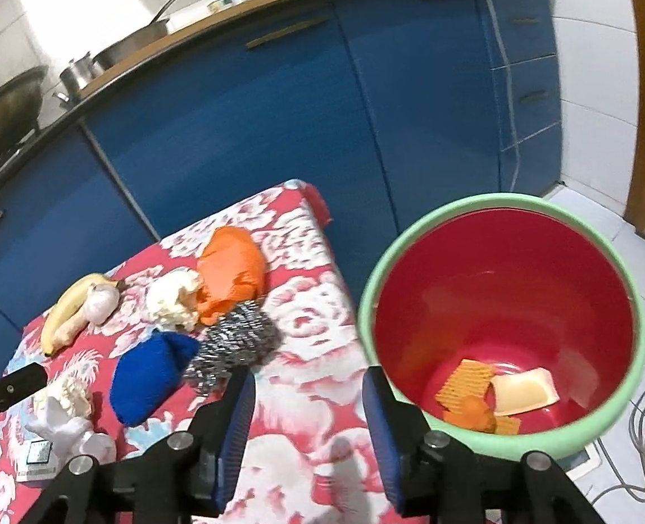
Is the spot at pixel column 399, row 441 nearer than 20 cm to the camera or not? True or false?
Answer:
True.
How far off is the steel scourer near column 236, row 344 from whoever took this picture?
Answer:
Somewhere near 22.4 cm.
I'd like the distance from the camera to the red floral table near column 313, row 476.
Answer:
That's 16.9 cm.
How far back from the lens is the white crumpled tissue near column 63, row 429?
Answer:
Around 19.3 cm.
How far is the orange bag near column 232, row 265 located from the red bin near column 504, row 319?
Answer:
The distance is about 32.6 cm.
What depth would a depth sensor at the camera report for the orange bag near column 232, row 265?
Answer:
The camera is 28.7 cm from the orange bag near column 232, row 265.
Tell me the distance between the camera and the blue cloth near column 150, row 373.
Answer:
About 23.6 cm.
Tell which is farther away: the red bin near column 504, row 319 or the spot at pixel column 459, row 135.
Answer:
The spot at pixel column 459, row 135 lies farther out.
